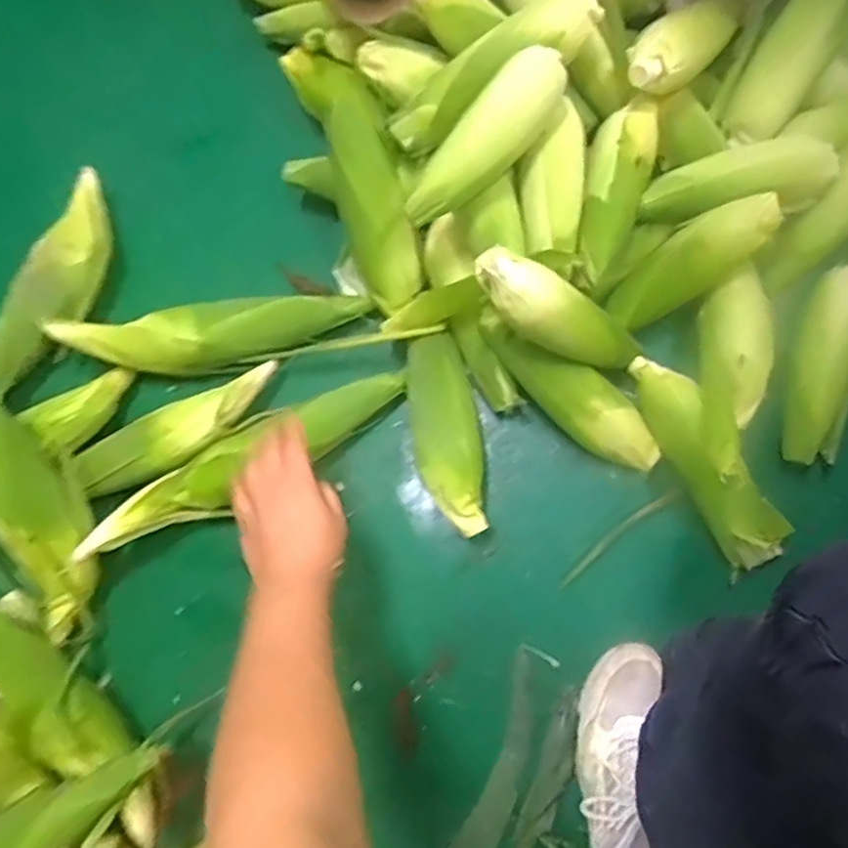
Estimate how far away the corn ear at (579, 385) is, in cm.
67.2
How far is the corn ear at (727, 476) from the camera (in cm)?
64.3
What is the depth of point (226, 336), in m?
0.661
